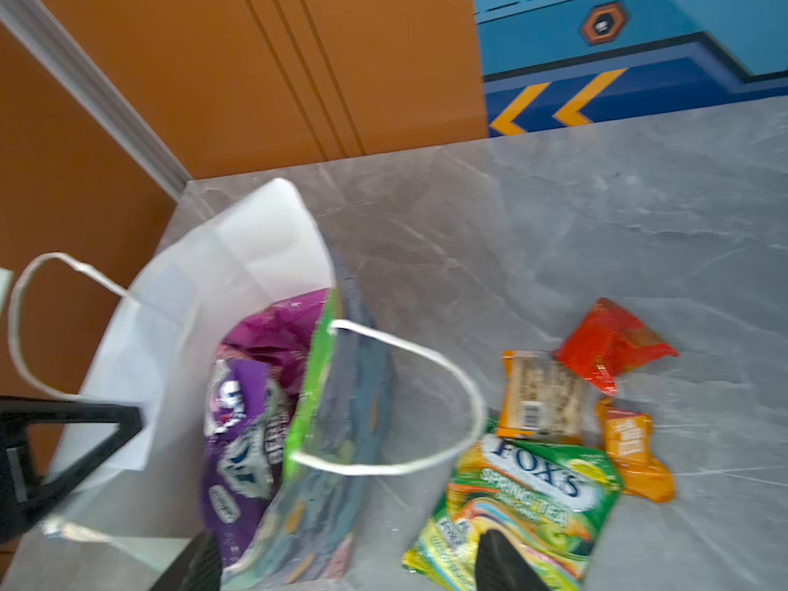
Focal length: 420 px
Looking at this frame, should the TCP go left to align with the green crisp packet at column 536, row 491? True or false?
false
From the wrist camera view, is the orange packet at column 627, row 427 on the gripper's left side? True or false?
false
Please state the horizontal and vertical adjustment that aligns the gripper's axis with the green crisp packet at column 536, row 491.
right: 17 centimeters and down: 20 centimeters
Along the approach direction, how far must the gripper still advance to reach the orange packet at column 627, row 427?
22 centimeters
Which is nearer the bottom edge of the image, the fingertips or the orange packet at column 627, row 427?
the fingertips
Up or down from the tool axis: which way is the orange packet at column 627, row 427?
down
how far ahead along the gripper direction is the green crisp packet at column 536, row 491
19 centimeters
